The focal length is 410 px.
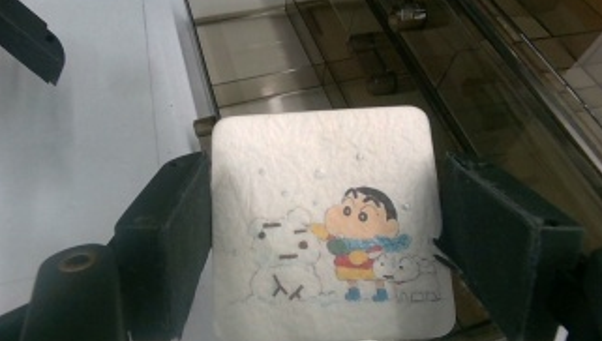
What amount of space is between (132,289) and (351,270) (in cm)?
4.2

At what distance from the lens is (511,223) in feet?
0.230

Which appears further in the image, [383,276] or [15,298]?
[15,298]

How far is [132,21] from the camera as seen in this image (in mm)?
253

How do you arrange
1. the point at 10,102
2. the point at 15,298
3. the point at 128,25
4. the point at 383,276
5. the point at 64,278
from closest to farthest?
1. the point at 64,278
2. the point at 383,276
3. the point at 15,298
4. the point at 10,102
5. the point at 128,25

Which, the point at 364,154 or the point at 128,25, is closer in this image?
the point at 364,154

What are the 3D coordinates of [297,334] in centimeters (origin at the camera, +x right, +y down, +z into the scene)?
(-0.1, 3.3, 8.3)

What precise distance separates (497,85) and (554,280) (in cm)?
6.3

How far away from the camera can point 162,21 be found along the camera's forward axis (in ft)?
0.837

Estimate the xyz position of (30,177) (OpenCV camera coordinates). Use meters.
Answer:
(-0.128, 0.003, 0.189)

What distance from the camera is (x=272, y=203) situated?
0.087 metres

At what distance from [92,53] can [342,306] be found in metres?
0.223

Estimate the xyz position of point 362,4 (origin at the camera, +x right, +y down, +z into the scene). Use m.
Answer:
(0.027, -0.072, 0.175)

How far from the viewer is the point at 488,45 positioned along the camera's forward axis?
0.372ft

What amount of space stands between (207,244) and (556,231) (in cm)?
6.5

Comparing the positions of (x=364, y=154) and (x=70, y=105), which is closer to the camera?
(x=364, y=154)

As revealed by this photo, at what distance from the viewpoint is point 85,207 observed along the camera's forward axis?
184 millimetres

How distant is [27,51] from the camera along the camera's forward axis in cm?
16.5

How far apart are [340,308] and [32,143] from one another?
187 millimetres

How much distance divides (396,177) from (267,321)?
0.040 meters

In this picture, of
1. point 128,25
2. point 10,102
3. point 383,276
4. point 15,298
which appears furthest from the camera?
point 128,25

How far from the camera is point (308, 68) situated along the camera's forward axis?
24.2 centimetres

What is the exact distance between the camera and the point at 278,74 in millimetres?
236
